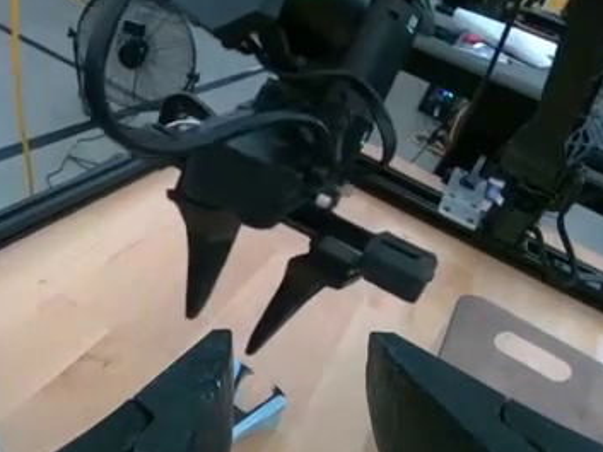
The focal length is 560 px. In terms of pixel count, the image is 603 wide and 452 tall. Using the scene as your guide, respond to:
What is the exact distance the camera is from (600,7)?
1.575ft

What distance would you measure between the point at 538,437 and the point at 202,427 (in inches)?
1.59

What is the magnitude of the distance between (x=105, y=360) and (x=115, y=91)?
7.991 ft

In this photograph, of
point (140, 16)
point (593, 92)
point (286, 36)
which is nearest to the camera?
point (286, 36)

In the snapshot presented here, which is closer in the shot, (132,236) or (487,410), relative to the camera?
(487,410)

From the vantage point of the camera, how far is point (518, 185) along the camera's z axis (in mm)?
692

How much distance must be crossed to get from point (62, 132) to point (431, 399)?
2.500m

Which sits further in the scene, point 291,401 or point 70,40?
point 70,40

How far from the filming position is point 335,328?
47.0 cm

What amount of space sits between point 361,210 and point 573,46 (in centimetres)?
26.6

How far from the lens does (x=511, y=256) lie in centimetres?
69.6

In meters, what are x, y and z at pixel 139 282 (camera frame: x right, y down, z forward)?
(-0.128, 0.044, 0.425)

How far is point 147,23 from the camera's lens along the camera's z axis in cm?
241.1

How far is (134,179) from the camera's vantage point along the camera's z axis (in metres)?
0.544

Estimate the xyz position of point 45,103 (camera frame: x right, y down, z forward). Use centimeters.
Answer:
(-118.3, -56.9, 246.8)

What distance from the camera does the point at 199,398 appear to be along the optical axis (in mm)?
73

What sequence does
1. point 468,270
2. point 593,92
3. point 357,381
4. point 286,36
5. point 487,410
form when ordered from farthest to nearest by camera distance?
1. point 468,270
2. point 593,92
3. point 357,381
4. point 286,36
5. point 487,410

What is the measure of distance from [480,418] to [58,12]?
13.391 feet

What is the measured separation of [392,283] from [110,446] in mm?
225

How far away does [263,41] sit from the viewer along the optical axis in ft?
0.776

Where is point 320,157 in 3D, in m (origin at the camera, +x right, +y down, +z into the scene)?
(0.008, -0.030, 0.253)

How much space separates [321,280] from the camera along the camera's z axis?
289 millimetres

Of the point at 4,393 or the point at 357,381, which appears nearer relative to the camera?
the point at 4,393
